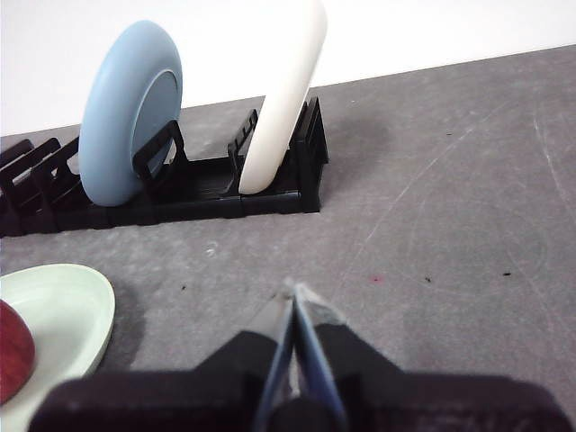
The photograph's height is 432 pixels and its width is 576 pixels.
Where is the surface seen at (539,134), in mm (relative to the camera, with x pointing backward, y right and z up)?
(-437, 261, 86)

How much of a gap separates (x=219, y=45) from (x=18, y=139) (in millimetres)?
477

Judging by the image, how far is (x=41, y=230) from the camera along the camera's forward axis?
0.47 m

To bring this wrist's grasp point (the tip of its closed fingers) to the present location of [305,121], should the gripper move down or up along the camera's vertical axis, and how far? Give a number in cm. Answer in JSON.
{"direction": "up", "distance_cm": 11.5}

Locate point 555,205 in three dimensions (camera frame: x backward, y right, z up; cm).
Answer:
(-33.3, 21.3, 0.7)

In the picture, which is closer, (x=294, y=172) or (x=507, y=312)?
(x=507, y=312)

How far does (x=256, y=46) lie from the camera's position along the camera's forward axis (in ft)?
2.38

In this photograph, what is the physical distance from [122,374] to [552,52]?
783 millimetres

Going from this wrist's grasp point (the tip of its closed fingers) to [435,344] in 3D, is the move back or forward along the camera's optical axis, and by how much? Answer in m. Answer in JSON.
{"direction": "forward", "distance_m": 0.115}

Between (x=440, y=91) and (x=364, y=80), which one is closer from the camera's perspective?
(x=440, y=91)

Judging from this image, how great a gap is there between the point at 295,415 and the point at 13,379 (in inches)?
9.93

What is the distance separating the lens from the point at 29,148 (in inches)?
20.56

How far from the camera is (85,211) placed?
1.460 ft

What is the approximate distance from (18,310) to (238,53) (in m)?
0.55

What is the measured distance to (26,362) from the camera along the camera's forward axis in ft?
0.89

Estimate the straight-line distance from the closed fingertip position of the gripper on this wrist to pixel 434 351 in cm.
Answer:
15.0

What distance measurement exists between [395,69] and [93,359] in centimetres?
64.9

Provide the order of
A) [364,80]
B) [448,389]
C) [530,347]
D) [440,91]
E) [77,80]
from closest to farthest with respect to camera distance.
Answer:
1. [448,389]
2. [530,347]
3. [440,91]
4. [364,80]
5. [77,80]

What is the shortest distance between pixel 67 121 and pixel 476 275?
86.3 centimetres

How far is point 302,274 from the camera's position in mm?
327

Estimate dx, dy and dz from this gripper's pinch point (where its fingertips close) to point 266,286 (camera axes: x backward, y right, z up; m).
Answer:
(-0.189, -0.022, -0.031)

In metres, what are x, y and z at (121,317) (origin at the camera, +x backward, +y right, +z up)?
(-0.327, -0.139, -0.082)

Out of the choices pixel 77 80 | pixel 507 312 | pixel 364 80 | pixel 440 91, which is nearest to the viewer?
pixel 507 312

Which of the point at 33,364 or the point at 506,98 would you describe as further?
the point at 506,98

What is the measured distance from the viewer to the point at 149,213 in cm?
43.3

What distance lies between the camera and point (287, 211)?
405 millimetres

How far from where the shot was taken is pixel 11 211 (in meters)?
0.46
